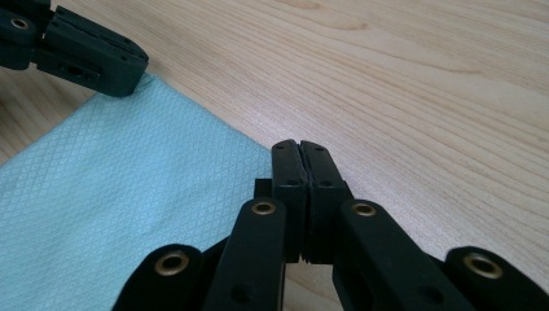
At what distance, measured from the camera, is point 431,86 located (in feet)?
0.470

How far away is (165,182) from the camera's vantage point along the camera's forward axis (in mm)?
127

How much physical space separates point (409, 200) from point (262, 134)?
0.236 ft

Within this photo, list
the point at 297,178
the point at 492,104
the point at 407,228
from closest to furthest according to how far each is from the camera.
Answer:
the point at 297,178
the point at 407,228
the point at 492,104

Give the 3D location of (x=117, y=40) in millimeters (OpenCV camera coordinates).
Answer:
(-76, -55, 135)

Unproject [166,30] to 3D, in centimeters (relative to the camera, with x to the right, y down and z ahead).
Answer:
(-6.8, -7.9, 17.7)

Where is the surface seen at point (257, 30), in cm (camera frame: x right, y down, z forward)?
(-1.0, -7.6, 17.0)

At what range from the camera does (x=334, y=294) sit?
0.104m

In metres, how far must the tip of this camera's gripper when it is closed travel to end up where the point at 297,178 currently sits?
0.033

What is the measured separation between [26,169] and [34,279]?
0.050m

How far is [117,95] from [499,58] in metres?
0.201

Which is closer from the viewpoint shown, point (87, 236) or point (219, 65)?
point (87, 236)

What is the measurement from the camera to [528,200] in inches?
4.50

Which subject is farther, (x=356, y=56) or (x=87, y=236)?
(x=356, y=56)

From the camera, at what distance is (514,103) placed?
0.135 m

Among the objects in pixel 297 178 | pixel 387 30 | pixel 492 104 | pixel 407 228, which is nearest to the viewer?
pixel 297 178

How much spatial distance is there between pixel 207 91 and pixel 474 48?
0.483 feet

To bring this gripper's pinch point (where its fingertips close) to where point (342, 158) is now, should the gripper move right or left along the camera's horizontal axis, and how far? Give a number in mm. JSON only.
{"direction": "right", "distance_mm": 22}

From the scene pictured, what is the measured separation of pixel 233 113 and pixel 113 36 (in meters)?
0.068

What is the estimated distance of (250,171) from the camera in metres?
0.112

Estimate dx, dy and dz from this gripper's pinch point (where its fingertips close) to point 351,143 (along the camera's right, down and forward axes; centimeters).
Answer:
(2.7, -1.2, 1.9)

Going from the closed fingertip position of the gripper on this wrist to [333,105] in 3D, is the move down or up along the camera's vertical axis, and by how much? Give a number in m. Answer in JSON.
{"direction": "up", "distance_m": 0.032}

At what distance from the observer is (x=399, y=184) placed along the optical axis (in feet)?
0.397

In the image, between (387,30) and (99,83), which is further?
(387,30)

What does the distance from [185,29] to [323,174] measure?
5.71 inches

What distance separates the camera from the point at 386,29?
164mm

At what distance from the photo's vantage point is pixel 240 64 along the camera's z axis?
159mm
